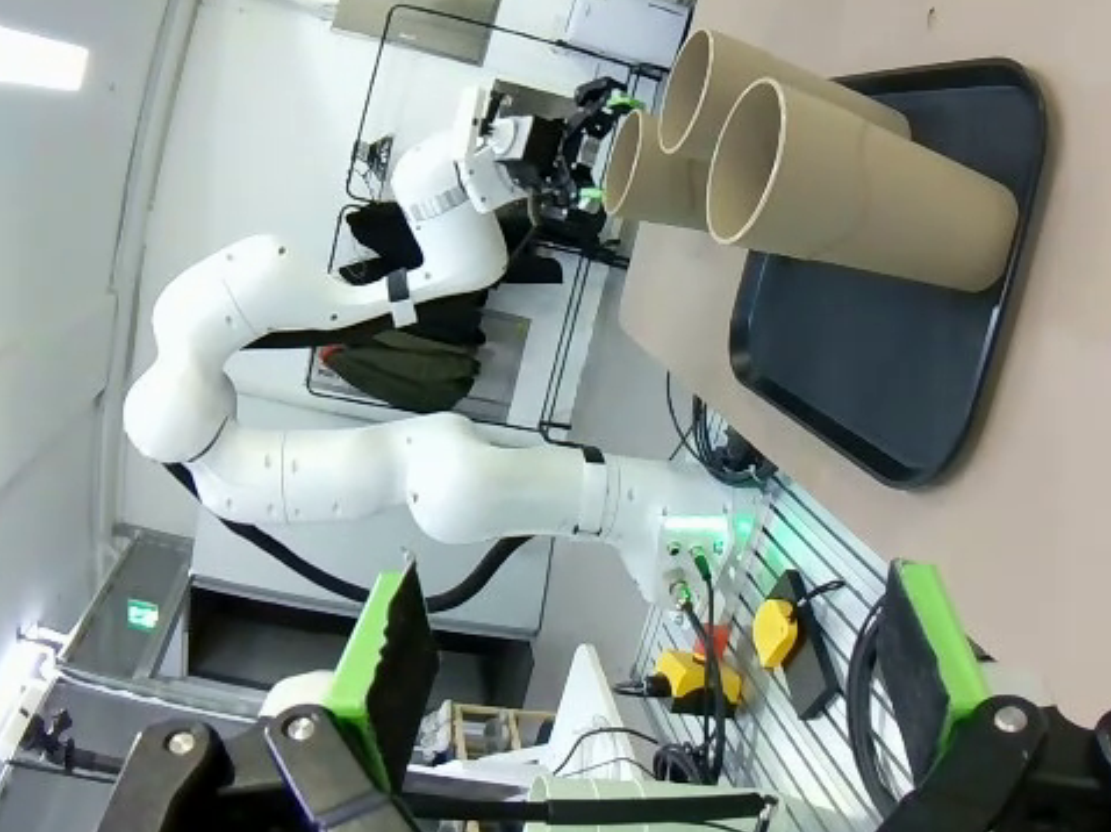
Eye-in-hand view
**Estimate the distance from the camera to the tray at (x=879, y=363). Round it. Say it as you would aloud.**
Fifty-four centimetres

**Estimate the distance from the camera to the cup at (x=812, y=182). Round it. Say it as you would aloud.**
Thirty-eight centimetres

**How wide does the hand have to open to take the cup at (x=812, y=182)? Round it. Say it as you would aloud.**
Eight centimetres

